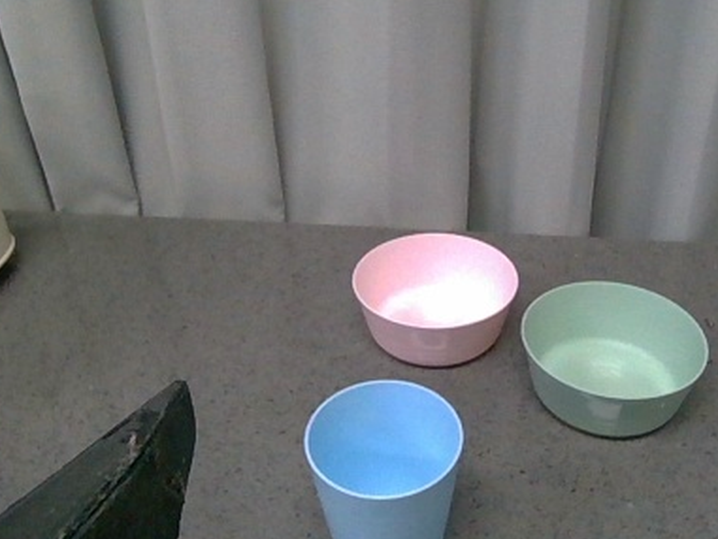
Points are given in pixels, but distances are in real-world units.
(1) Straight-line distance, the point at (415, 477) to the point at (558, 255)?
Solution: About 299 millimetres apart.
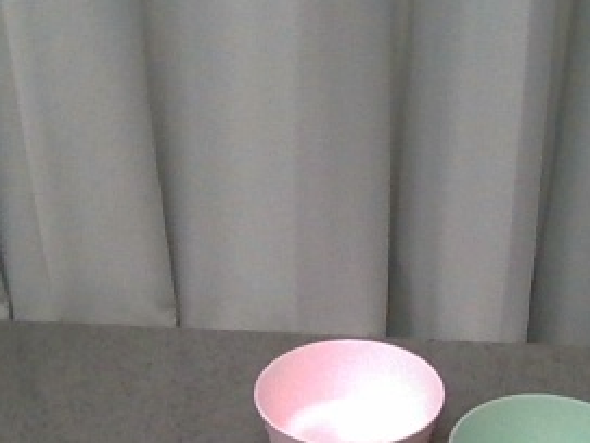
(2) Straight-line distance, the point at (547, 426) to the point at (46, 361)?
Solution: About 381 millimetres apart.
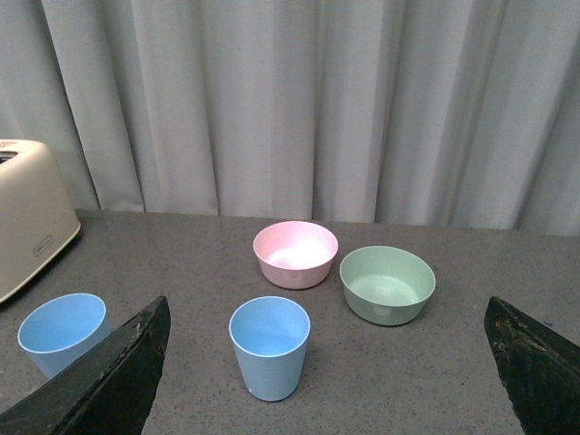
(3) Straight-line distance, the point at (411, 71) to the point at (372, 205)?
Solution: About 230 millimetres apart.
